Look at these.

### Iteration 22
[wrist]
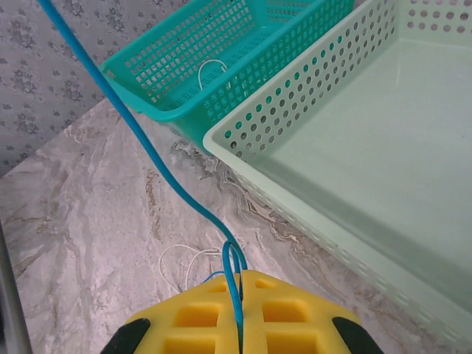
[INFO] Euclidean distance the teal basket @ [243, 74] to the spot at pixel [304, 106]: 8.6 centimetres
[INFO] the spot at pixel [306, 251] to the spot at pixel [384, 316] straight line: 7.7 centimetres
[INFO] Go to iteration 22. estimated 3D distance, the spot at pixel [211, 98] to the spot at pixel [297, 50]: 13.4 centimetres

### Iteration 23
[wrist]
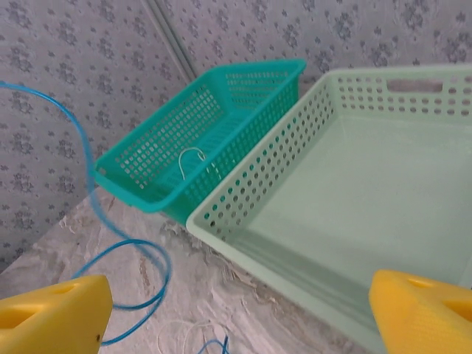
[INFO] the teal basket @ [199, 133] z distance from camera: 62.8 centimetres

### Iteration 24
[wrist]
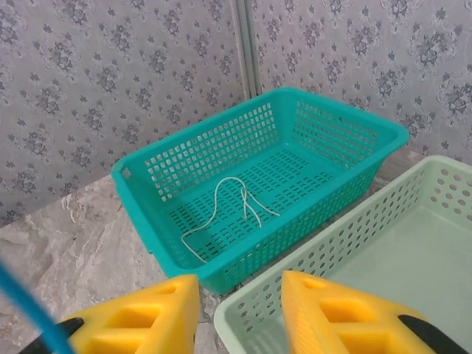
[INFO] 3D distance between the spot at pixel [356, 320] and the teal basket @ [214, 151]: 44.4 centimetres
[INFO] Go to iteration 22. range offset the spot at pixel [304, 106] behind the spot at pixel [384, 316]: 13.1 centimetres
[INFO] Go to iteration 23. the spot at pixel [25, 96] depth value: 61.0 centimetres
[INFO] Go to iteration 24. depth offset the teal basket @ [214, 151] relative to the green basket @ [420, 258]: 16.0 centimetres
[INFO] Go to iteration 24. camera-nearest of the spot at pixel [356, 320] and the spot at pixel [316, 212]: the spot at pixel [356, 320]
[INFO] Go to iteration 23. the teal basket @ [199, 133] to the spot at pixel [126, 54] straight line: 32.5 centimetres
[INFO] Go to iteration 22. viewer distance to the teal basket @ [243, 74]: 30.3 centimetres
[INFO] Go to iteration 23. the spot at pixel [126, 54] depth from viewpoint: 74.5 centimetres
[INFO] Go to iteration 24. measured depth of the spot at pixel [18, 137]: 53.4 centimetres
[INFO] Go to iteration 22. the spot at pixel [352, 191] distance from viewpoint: 28.0 centimetres
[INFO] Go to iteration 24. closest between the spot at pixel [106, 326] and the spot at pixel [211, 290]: the spot at pixel [106, 326]
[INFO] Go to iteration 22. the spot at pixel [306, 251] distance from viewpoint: 26.1 centimetres
